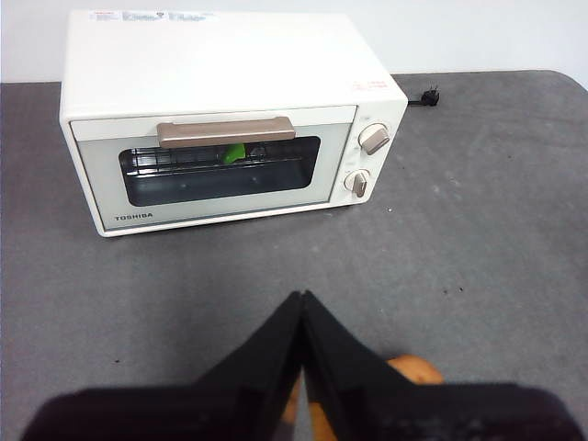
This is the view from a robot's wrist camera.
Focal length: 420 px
What's the distance from my viewpoint to the surface at (326, 418)?
(a) 15.3 cm (b) 8.8 cm (c) 5.1 cm (d) 2.9 cm
b
The long dark-purple eggplant at (235, 152) is how far from the camera?
(a) 28.0 cm (b) 48.8 cm
b
checking depth order, the surface at (541, 79) or the surface at (267, 48) nearer the camera?
(a) the surface at (267, 48) (b) the surface at (541, 79)
a
